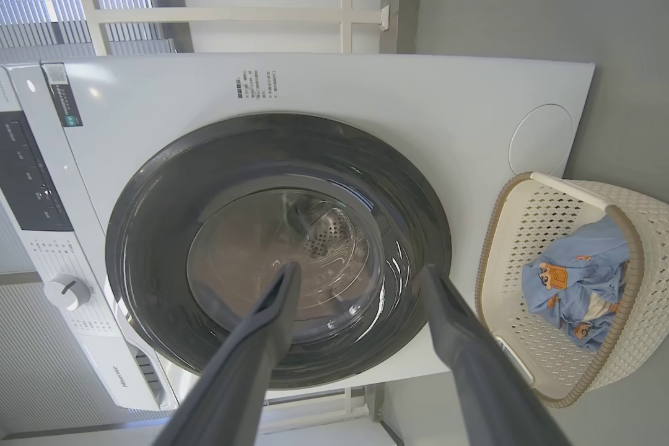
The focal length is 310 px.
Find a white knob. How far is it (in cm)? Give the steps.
Location: (68, 291)
Edge pixels: (56, 275), (78, 307)
Size in pixels = sqrt((78 - 56)^2 + (307 - 275)^2) = 39 px
True size: about 5.2 cm
Depth = focal length * true size / size in pixels = 310 * 5.2 / 39 = 41.3 cm
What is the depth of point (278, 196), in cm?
43.6
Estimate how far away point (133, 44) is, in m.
0.926
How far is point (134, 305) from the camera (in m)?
0.397
